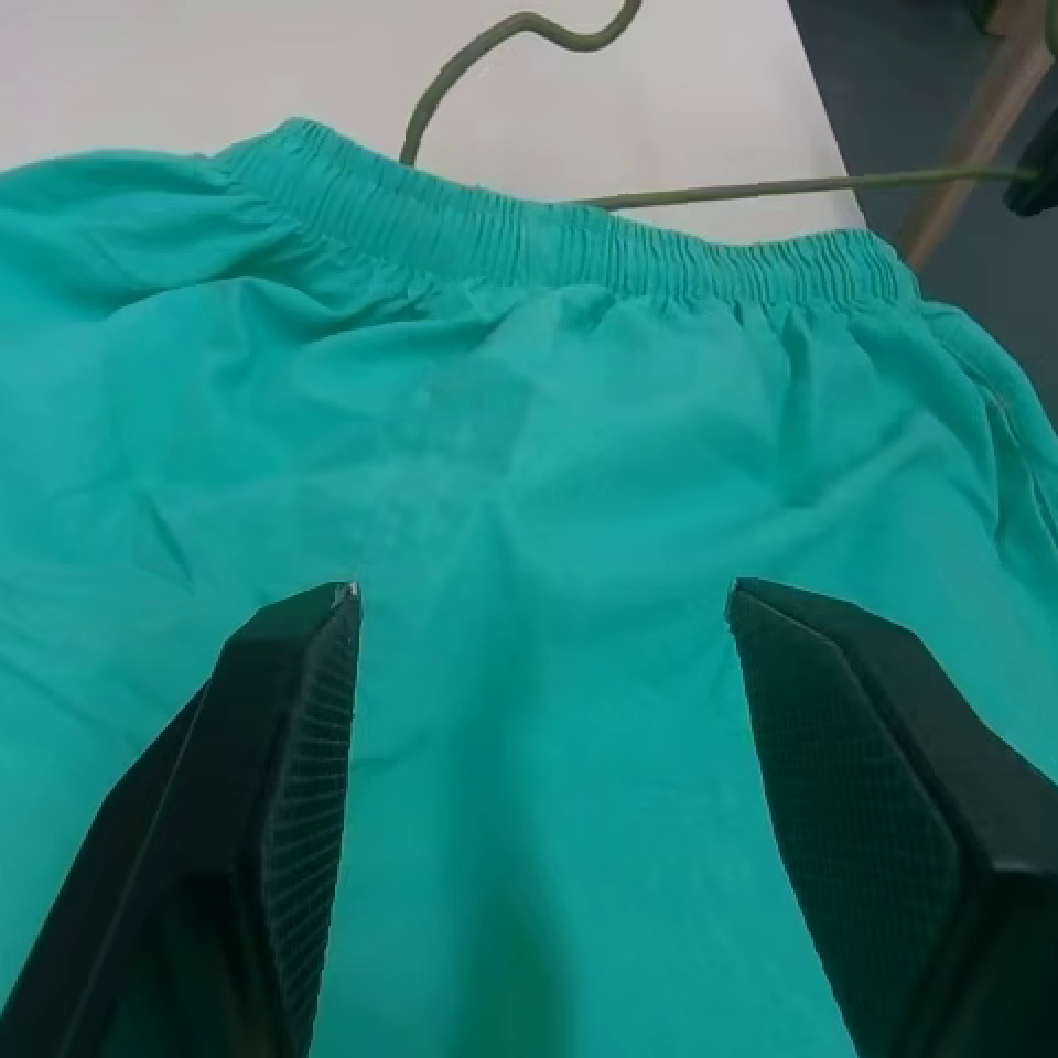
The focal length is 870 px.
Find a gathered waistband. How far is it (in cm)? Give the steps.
Location: (400, 214)
Edge pixels: (230, 170), (879, 299)
Size in the image = √((879 - 230)² + (299 - 170)²) = 662 px
Real size ≈ 19.4 cm
Distance from the camera = focal length × real size / size in the image = 870 × 19.4 / 662 = 25.5 cm
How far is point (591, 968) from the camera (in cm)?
14.0
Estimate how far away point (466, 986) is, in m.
0.137
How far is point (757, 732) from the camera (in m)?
0.098
